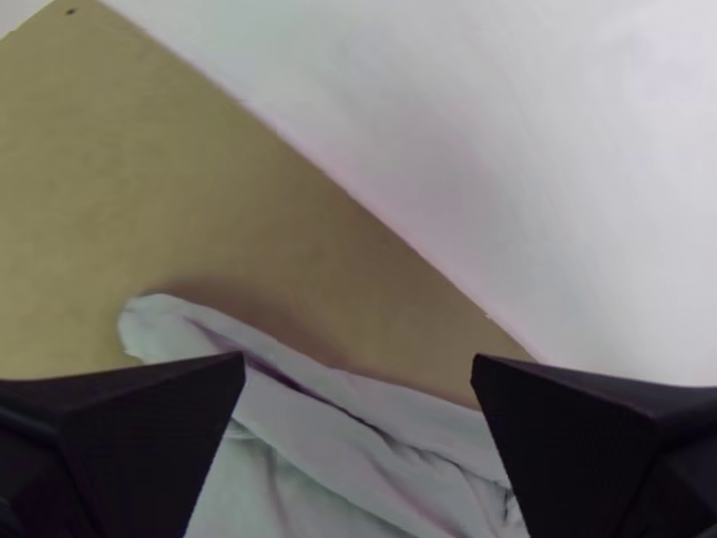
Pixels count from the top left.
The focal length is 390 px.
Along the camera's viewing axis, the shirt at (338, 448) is 25.5 cm out.
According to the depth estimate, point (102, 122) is 19.4 cm from the camera.
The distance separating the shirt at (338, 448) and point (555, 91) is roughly 28.4 cm.
